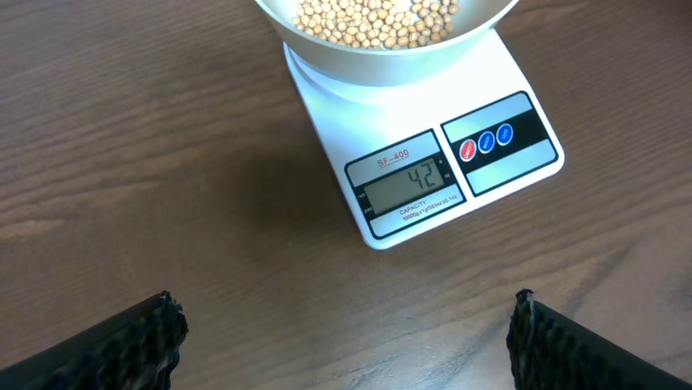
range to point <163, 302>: 0.090 m.
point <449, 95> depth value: 0.245 m.
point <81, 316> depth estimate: 0.238 m.
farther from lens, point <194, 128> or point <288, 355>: Point <194, 128>.
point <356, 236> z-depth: 0.246 m.
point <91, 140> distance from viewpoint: 0.269 m.
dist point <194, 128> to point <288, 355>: 0.180 m.
